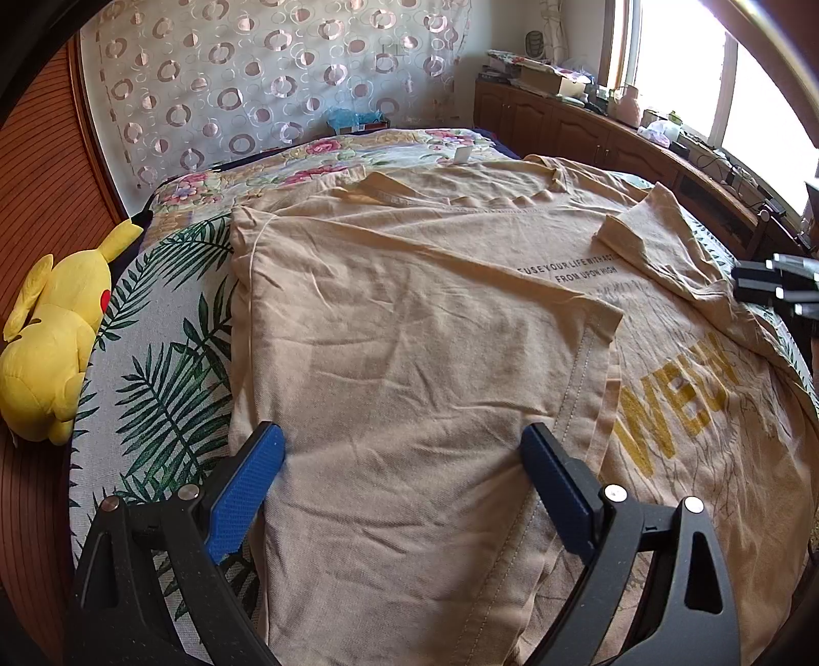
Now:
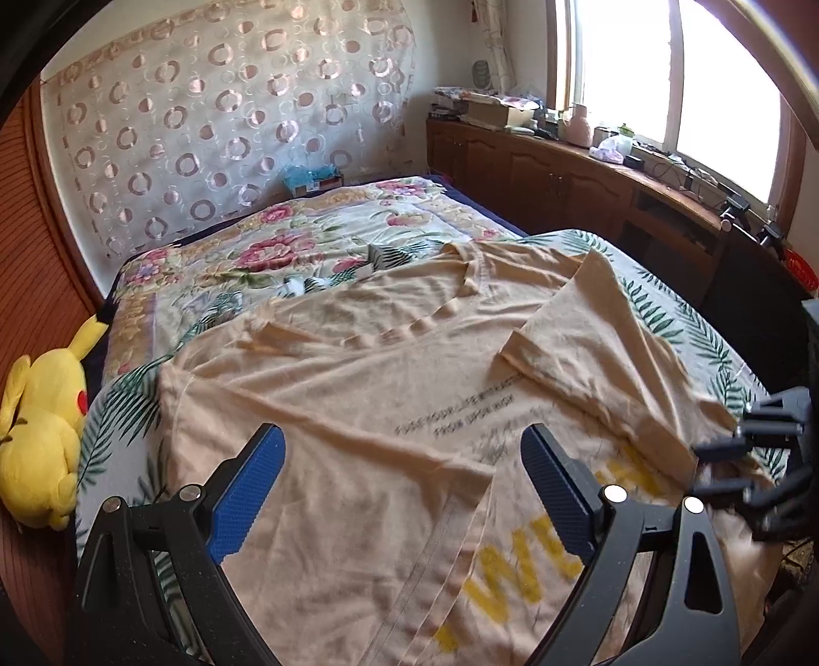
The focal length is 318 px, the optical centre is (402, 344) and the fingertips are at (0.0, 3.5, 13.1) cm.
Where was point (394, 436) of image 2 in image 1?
[519, 272]
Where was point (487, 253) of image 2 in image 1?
[569, 168]
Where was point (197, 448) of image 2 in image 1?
[283, 269]
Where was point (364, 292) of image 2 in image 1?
[463, 170]
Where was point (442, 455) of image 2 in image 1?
[572, 290]
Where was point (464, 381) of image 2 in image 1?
[571, 247]
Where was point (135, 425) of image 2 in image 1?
[187, 270]
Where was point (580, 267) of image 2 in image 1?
[647, 195]
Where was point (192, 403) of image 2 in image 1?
[276, 233]
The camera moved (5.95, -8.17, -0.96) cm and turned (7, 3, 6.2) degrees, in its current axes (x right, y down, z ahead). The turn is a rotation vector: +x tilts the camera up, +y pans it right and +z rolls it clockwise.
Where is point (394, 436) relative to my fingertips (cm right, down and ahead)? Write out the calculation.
Match in image 1: (519, 272)
Lens distortion: small
Corrected for the turn = (519, 272) rotated by (-7, -3, -6.2) degrees = (492, 302)
Parallax in y = 302 - 436 = -134 px
Pixels from centre = 302 - 344 = -42 px
Depth = (focal length * move down - pixels from centre * move ahead) / parallax = (318 * (-8.17) - (-42) * (-0.96)) / (-134) = (-2598.06 - 40.32) / (-134) = -2638.38 / (-134) = 19.7 cm
Right of the camera = (x - centre x) * depth / focal length = (394 - 402) * 19.7 / 318 = -0.5 cm
Down from the camera = (y - centre y) * depth / focal length = (436 - 344) * 19.7 / 318 = 5.7 cm
Offset = (right, down, depth) - fingertips = (-0.5, 5.7, 19.7) - (0.0, 3.5, 13.1) = (-0.5, 2.2, 6.6) cm
Would closing now pinch that exact spot? no
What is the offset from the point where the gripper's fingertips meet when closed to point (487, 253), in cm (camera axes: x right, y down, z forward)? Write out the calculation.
Match in image 1: (569, 168)
Lens distortion: too large to triangulate
Depth by eye: about 31.5 cm
Right of the camera: about 9.0 cm
Down from the camera: about -9.5 cm
Offset = (right, down, depth) - fingertips = (9.0, -9.5, 31.5) - (0.0, 3.5, 13.1) = (9.0, -13.0, 18.4) cm
Would closing now pinch that exact spot? no
